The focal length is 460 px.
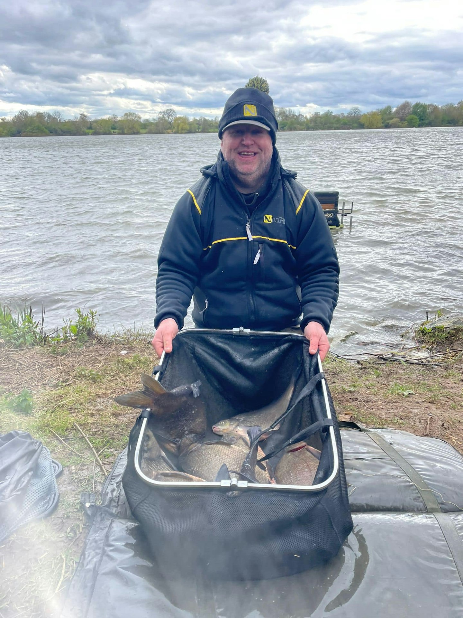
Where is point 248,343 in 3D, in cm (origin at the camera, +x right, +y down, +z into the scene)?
(10, 20, 269)

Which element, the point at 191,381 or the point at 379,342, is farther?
the point at 379,342

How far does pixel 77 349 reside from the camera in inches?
172

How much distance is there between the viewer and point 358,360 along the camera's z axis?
473 centimetres

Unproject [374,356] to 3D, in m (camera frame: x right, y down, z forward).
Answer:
(1.48, 0.49, 4.80)

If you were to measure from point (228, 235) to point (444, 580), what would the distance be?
6.62ft

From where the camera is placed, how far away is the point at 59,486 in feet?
8.25

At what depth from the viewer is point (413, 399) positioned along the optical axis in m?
3.59

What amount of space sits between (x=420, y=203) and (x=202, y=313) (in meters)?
14.4

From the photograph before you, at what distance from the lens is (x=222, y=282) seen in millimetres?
2910

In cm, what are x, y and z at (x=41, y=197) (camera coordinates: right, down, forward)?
(-710, -415, 1730)

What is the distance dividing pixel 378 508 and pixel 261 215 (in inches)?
68.1

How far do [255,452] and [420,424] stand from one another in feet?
4.94

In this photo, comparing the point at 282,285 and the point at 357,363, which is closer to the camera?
the point at 282,285

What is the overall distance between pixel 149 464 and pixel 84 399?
61.5 inches

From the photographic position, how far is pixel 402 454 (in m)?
2.44

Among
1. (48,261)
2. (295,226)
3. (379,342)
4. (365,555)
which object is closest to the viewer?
(365,555)

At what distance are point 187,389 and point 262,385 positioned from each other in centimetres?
51

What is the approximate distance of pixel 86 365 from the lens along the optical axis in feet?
13.2

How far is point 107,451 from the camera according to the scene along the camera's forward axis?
2.83m

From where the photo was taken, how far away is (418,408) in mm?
3406

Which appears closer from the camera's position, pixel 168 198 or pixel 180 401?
pixel 180 401

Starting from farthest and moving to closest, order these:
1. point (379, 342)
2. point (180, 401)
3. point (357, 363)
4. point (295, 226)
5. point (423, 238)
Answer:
1. point (423, 238)
2. point (379, 342)
3. point (357, 363)
4. point (295, 226)
5. point (180, 401)
